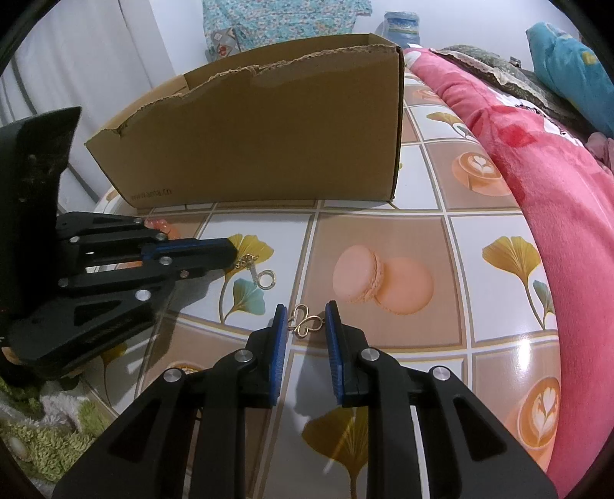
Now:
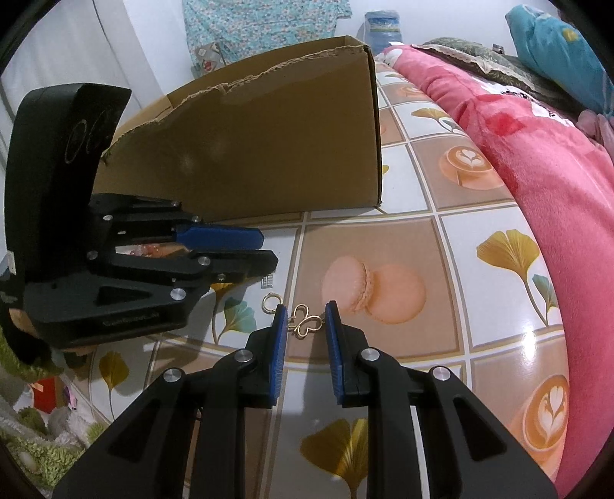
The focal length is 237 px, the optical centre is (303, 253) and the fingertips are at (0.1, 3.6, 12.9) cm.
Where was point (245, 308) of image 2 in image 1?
[255, 290]
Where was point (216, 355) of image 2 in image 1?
[222, 335]
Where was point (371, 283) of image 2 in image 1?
[381, 273]
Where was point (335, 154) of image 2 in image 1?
[356, 146]
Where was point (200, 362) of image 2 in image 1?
[206, 341]
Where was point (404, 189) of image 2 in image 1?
[416, 187]
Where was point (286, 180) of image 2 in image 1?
[305, 166]
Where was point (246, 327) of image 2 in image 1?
[254, 308]
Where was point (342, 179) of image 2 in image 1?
[360, 171]
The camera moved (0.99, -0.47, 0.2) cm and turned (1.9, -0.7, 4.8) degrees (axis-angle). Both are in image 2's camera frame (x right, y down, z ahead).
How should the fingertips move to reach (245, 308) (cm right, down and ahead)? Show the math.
Match in image 1: (255, 290)
Lens distortion: small
Without the rotation = (255, 290) rotated by (-1.9, 0.7, -4.8) degrees = (261, 302)
Shift in x = 261 − 245 = 16 px
Pixels from centre = 261 − 303 = -42 px
Depth = (focal length × move right − pixels from centre × move ahead) ÷ shift = (237 × 0.99 − (-42) × 0.2) ÷ 16 = (234.63 − (-8.4)) ÷ 16 = 243.03 ÷ 16 = 15.2 cm
Right of the camera ≈ -3.9 cm
Down from the camera ≈ 3.7 cm
From the fingertips = (right, down, depth) − fingertips = (-3.9, 3.7, 15.2) − (0.1, 3.6, 12.9) = (-4.0, 0.1, 2.3) cm
If I closed now, would that point be between the fingertips? no
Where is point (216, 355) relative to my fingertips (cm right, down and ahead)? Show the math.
Match in image 1: (222, 335)
Lens distortion: too large to triangulate
Depth ≈ 12.8 cm
Right of the camera ≈ -5.3 cm
Down from the camera ≈ 6.2 cm
From the fingertips = (right, down, depth) − fingertips = (-5.3, 6.2, 12.8) − (0.1, 3.6, 12.9) = (-5.4, 2.6, -0.1) cm
If I closed now, would that point be between the fingertips? no
